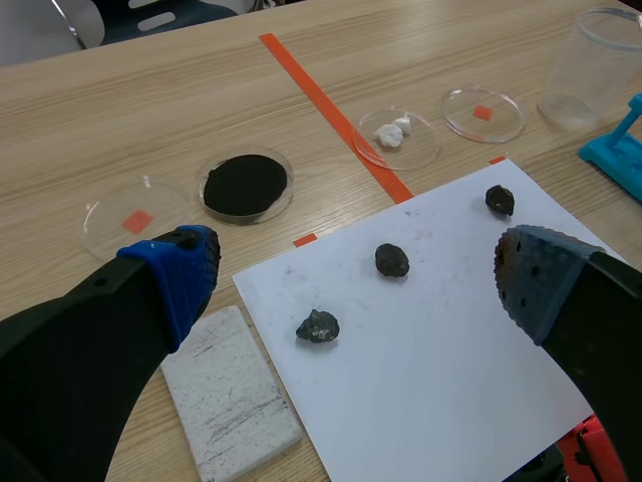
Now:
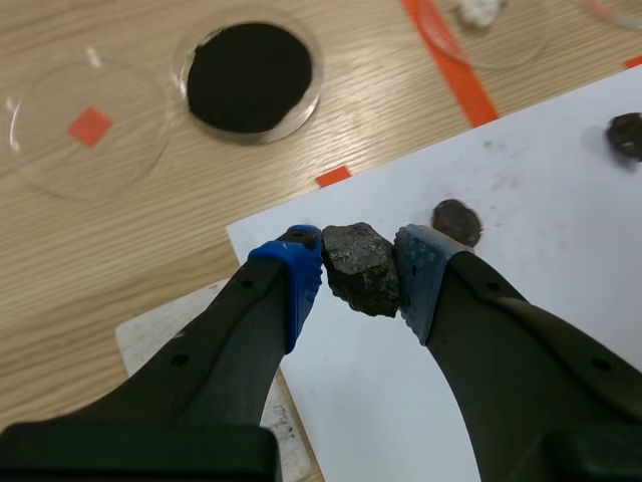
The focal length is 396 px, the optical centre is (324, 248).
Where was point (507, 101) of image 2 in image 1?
[417, 188]
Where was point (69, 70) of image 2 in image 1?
[125, 190]
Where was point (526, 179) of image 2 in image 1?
[437, 232]
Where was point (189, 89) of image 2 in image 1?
[204, 195]
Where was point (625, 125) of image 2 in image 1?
[493, 192]
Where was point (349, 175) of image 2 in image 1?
[316, 238]
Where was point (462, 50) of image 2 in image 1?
[384, 161]
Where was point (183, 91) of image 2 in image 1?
[201, 197]
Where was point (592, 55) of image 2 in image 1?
[469, 158]
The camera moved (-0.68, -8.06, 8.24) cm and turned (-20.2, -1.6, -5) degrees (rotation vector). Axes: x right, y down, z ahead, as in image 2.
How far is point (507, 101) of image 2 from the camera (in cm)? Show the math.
Same point in image 1: (417, 188)
Lens distortion: small
Corrected for the turn = (417, 188) rotated by (20.2, 1.6, 5) degrees = (453, 40)
Disparity in y = 40 - 101 = -61 px
Pixels from centre = 40 - 248 = -208 px
Depth = (focal length × move down - pixels from centre × move ahead) / disparity = (396 × (-8.06) - (-208) × 8.24) / (-61) = (-3191.76 - (-1713.92)) / (-61) = -1477.84 / (-61) = 24.2 cm
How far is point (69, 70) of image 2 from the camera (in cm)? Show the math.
Same point in image 1: (125, 190)
Lens distortion: small
Corrected for the turn = (125, 190) rotated by (20.2, 1.6, 5) degrees = (126, 15)
Disparity in x = 126 - 69 = 57 px
Pixels from centre = 126 - 324 = -198 px
Depth = (focal length × move right - pixels from centre × move ahead) / disparity = (396 × (-0.68) - (-198) × 8.24) / 57 = (-269.28 - (-1631.52)) / 57 = 1362.24 / 57 = 23.9 cm
